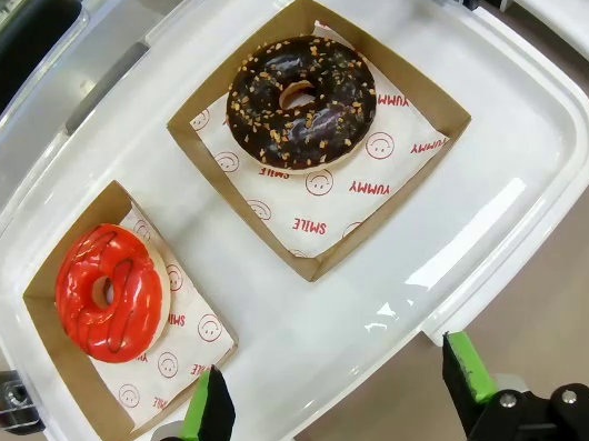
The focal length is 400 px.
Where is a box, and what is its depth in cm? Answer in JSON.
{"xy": [297, 19], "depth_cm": 24.6}
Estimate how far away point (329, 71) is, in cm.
23.0
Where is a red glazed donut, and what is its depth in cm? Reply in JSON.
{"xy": [113, 332], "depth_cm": 23.9}
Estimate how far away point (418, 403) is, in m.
0.226
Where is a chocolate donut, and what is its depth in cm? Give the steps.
Location: (305, 138)
Edges: (228, 118), (374, 88)
Size in pixels = sqrt((374 - 228)^2 + (118 - 88)^2) = 149 px
Physical size ≈ 9.0 cm
Depth = focal length * physical size / size in pixels = 400 * 9.0 / 149 = 24.2 cm
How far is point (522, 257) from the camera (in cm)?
19.9
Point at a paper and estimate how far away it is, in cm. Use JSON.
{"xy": [313, 208], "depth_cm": 25.0}
